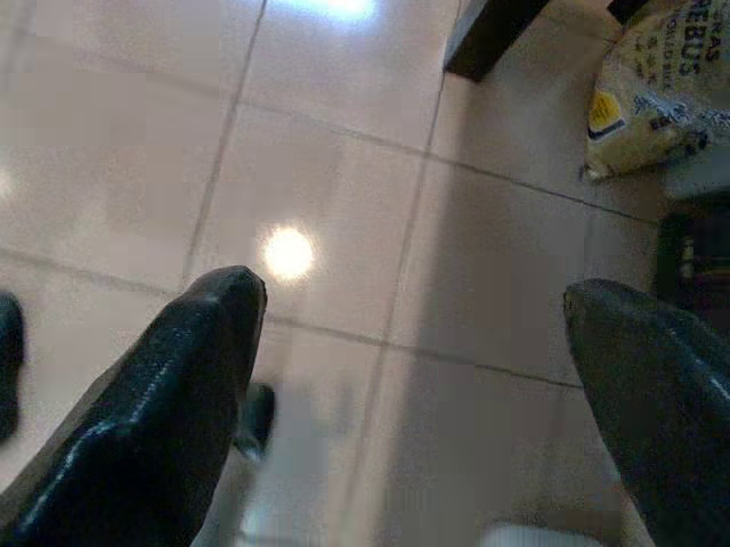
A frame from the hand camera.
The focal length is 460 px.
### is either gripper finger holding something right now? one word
No

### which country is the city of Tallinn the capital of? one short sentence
Tallinn is the capital of Estonia.

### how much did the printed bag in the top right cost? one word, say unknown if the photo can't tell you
Unknown

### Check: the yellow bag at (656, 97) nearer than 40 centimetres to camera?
no

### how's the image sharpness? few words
soft, somewhat blurry

